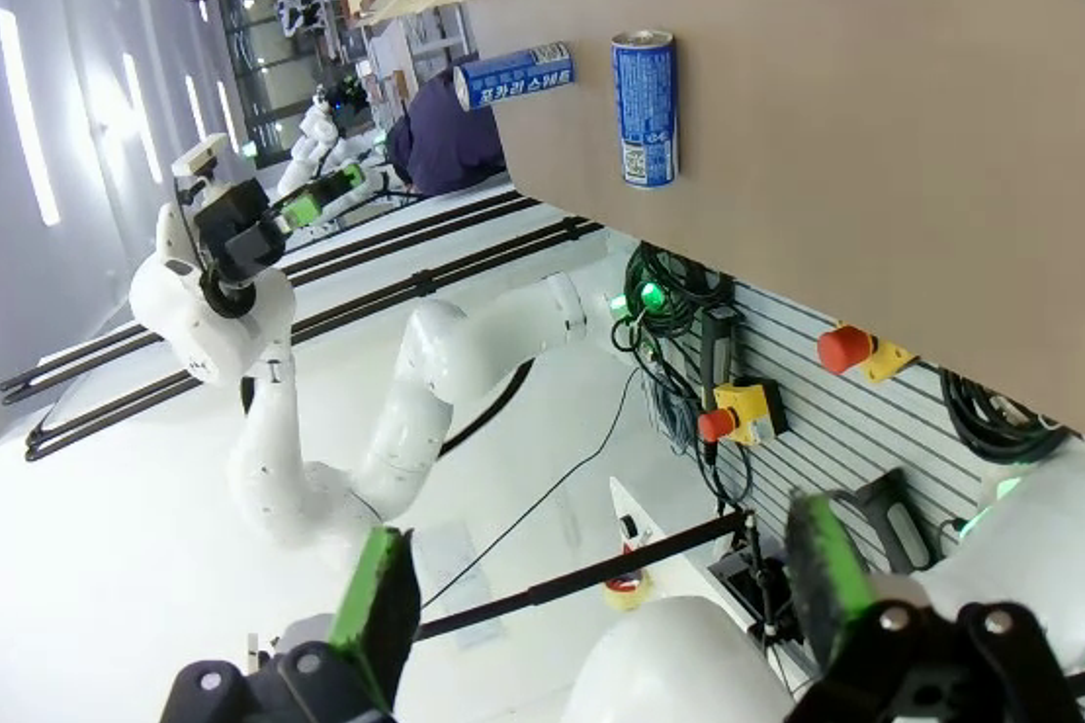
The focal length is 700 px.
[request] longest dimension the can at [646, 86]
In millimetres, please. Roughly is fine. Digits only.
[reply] 141
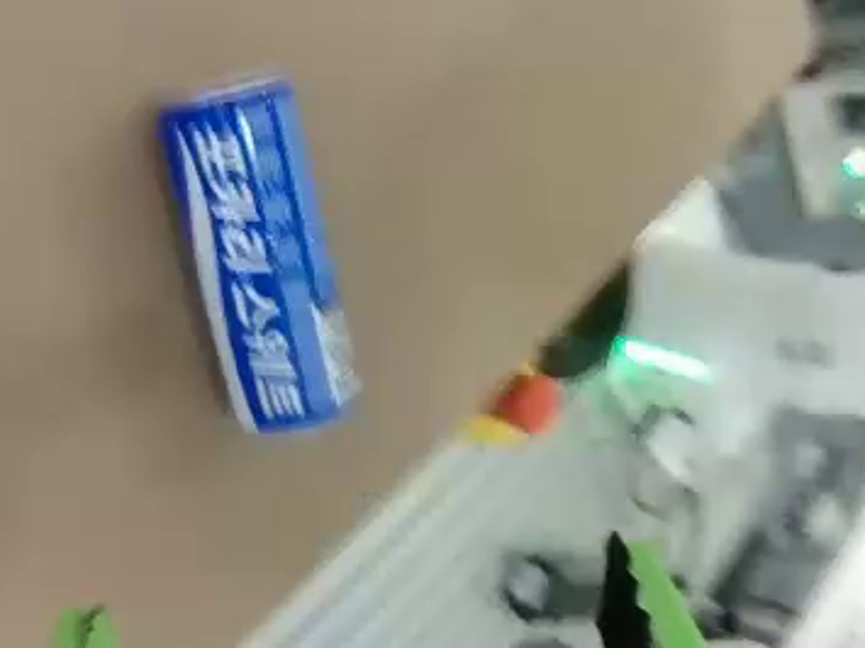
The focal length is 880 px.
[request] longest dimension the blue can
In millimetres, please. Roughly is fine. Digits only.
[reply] 130
